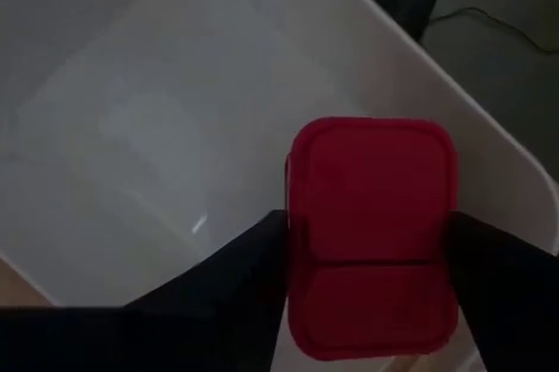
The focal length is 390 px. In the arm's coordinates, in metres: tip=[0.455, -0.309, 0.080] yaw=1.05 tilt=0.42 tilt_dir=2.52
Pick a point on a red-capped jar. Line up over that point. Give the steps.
Red-capped jar: at (372, 235)
Going straight down, the gripper lands at: (374, 225)
Offset right in the picture ≈ -0.001 m
Offset up in the picture ≈ -0.003 m
Picture right, in the arm's axes = (cos(yaw), sin(yaw)) = (cos(1.05), sin(1.05)) = (0.498, 0.867)
Picture up, in the arm's axes = (-sin(yaw), cos(yaw)) = (-0.867, 0.498)
Move = offset right × picture right + offset up × picture up = -0.001 × (0.498, 0.867) + (-0.003) × (-0.867, 0.498) = (0.002, -0.002) m
Target = tip + move = (0.455, -0.309) + (0.002, -0.002) = (0.457, -0.311) m
Length of the move = √(0.002² + (-0.002)²) = 0.003 m
Lined up before the move (within 0.02 m)? 0.003 < 0.02, so yes
